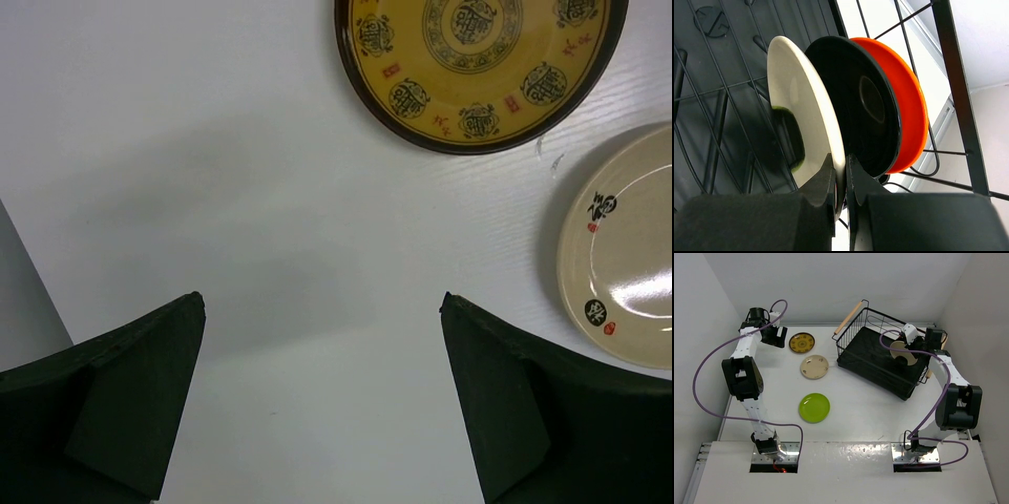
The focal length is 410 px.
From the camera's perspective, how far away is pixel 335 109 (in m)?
0.248

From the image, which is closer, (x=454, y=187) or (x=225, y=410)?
(x=454, y=187)

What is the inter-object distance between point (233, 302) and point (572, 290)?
22.1 cm

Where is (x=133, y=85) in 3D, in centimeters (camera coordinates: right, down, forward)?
(-12.9, -10.4, 25.3)

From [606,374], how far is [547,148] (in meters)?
0.204

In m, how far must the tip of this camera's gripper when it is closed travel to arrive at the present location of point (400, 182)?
0.131

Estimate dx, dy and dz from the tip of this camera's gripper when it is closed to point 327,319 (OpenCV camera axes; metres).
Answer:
(-0.002, 0.028, 0.133)

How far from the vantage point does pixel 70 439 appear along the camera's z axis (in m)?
0.077

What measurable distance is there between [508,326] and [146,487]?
0.340 ft

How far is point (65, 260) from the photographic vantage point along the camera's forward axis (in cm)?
28.7

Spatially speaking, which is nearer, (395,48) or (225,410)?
(395,48)

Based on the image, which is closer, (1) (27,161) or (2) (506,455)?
(2) (506,455)

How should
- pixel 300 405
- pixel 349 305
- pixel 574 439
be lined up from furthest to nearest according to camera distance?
1. pixel 300 405
2. pixel 349 305
3. pixel 574 439

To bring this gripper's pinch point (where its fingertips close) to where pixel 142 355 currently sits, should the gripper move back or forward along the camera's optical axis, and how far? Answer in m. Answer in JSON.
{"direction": "back", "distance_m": 0.046}

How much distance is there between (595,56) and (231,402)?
32.0 cm

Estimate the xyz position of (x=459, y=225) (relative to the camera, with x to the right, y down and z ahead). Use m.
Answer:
(0.075, -0.017, 0.260)

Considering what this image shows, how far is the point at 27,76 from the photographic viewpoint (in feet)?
0.842

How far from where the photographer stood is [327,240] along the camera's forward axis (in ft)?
0.880

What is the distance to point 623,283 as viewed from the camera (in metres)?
0.257

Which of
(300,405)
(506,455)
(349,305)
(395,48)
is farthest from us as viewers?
(300,405)

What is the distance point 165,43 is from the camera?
0.245m

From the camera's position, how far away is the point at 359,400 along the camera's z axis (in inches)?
11.67

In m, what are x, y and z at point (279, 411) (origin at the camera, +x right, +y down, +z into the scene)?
(-0.044, 0.117, 0.304)

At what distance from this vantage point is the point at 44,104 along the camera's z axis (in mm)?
260

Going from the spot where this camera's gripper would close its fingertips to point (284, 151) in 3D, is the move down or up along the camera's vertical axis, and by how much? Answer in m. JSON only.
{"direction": "up", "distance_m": 0.081}

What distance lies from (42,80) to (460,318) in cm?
29.0

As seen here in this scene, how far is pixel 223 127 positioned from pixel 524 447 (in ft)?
0.772
